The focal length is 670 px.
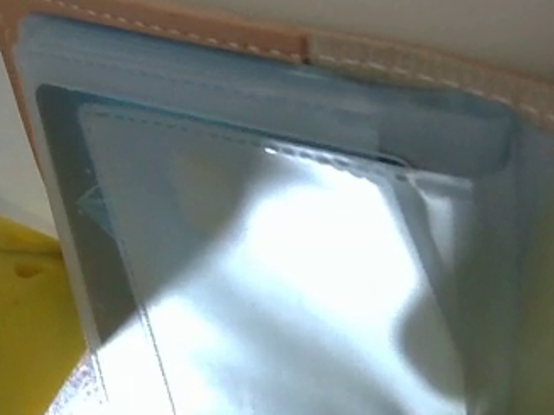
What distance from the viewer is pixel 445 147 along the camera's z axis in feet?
0.22

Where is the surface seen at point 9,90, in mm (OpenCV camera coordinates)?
(-49, -21, 125)

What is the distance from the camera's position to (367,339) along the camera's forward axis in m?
0.09

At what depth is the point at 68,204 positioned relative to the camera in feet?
0.33

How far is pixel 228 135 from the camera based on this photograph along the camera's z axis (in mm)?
80

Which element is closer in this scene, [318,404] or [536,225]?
[536,225]

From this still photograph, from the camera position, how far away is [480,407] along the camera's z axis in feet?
0.27

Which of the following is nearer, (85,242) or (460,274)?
(460,274)

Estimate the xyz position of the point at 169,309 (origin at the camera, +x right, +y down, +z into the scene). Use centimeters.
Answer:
(-1.7, 1.6, 10.6)

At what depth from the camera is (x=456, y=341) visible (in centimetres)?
7.8

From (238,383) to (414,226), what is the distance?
0.157 ft

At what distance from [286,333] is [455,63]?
1.74 inches

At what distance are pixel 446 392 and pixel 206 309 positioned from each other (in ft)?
0.12

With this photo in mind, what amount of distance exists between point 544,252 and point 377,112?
0.077 feet

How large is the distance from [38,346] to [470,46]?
8.9cm

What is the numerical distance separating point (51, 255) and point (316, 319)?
0.06 meters

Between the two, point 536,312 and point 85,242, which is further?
point 85,242

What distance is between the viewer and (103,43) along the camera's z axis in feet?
0.29

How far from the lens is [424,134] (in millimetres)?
67

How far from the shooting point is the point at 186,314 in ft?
0.34

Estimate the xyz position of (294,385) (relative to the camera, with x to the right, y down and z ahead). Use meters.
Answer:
(0.003, 0.027, 0.098)
